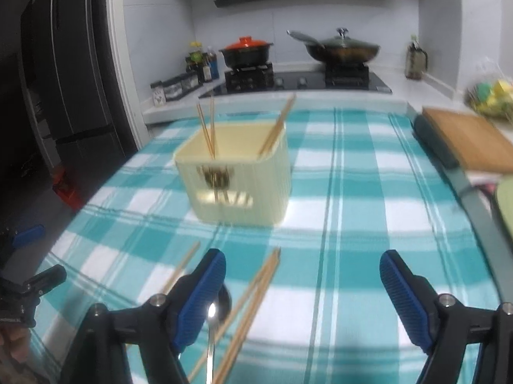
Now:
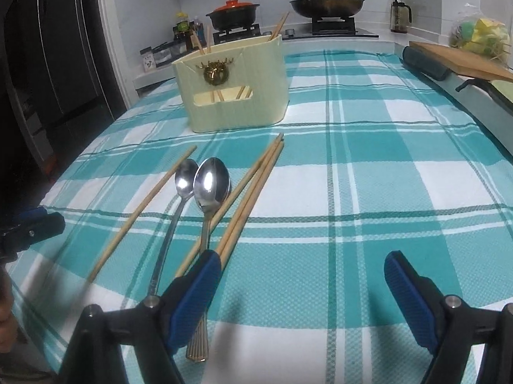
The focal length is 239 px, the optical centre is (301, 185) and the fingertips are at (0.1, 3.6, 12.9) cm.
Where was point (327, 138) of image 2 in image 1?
[321, 256]
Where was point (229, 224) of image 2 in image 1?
[230, 342]
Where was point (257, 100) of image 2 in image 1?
[257, 207]
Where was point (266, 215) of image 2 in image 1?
[260, 337]
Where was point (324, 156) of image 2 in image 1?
[315, 279]
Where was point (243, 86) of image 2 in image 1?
[243, 192]
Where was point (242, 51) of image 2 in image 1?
[243, 163]
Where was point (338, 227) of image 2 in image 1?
[315, 358]
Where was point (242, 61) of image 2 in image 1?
[243, 171]
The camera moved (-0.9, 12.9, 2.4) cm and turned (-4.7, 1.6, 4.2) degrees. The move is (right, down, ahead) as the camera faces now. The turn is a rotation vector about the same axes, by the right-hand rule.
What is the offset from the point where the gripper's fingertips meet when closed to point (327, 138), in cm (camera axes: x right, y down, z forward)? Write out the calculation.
In image 1: (321, 256)
Lens distortion: small
Corrected for the turn = (321, 256) rotated by (4.7, -1.6, -4.2) degrees = (318, 234)
Shift in y = 234 - 138 = 96 px
Pixels from centre = 234 - 185 = 49 px
Depth = (focal length * move down - pixels from centre * move ahead) / shift = (239 * 12.9 - 49 * 2.4) / 96 = (3083.1 - 117.6) / 96 = 2965.5 / 96 = 30.9 cm
Right of the camera: about 3.4 cm
Down from the camera: about -6.2 cm
From the fingertips = (right, down, depth) - fingertips = (3.4, -6.2, 30.9) - (0.1, 3.6, 12.9) = (3.3, -9.8, 18.0) cm
Is that point where the fingertips would close? no
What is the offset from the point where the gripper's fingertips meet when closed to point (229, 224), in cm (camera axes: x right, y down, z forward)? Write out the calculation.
In image 1: (230, 342)
Lens distortion: too large to triangulate
Depth: about 19.9 cm
Right of the camera: about -6.3 cm
Down from the camera: about 3.3 cm
From the fingertips = (right, down, depth) - fingertips = (-6.3, 3.3, 19.9) - (0.1, 3.6, 12.9) = (-6.4, -0.3, 7.0) cm
Is that point where the fingertips would close? no
